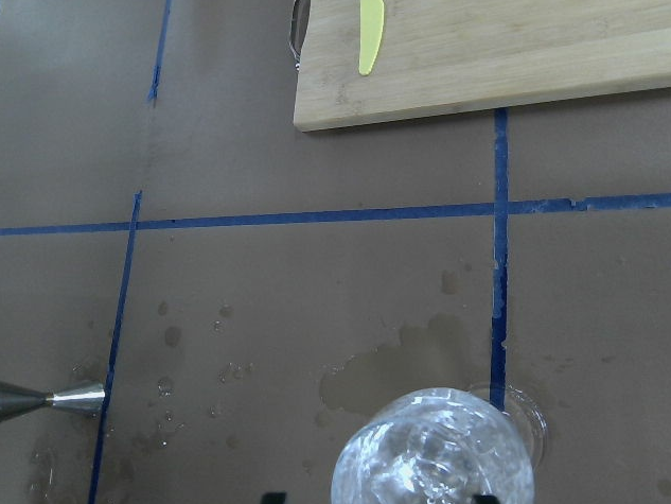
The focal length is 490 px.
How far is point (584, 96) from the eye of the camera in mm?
360

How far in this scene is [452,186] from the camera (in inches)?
15.71

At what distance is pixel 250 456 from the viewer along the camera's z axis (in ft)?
1.42

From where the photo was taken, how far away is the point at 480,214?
1.261ft

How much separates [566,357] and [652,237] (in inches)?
3.91

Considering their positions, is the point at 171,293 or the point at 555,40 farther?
the point at 171,293

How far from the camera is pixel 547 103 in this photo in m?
0.38

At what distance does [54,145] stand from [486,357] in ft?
2.00

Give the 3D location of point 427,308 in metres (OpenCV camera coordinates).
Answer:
(0.073, 0.045, 0.388)

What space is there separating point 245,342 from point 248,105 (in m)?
0.24

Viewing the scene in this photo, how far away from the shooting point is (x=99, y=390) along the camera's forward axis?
0.52m

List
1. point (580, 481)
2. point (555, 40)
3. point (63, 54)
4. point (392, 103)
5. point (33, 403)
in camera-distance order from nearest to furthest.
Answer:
point (580, 481) < point (555, 40) < point (392, 103) < point (33, 403) < point (63, 54)

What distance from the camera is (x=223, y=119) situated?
0.53 m

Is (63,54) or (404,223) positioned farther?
(63,54)

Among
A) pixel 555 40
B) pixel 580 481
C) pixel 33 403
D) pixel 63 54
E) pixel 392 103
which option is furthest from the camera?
pixel 63 54

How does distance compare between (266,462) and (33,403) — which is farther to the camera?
(33,403)

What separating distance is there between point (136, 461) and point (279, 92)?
1.302 ft

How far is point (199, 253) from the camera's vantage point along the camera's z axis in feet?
1.66

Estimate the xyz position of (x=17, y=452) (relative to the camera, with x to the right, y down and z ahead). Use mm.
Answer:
(-371, 234, 570)

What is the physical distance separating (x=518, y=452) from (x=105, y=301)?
48.0 cm

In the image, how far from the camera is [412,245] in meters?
0.40

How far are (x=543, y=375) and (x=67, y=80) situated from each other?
2.265ft

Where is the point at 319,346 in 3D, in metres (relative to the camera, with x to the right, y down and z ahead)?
(-0.014, 0.082, 0.424)
